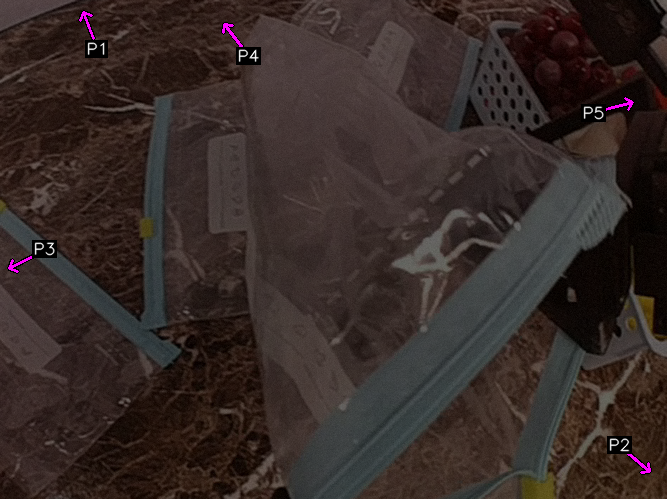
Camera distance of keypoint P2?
About 298 mm
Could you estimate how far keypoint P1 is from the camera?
About 418 mm
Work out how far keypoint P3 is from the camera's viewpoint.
About 285 mm
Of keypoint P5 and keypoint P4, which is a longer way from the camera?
Keypoint P4
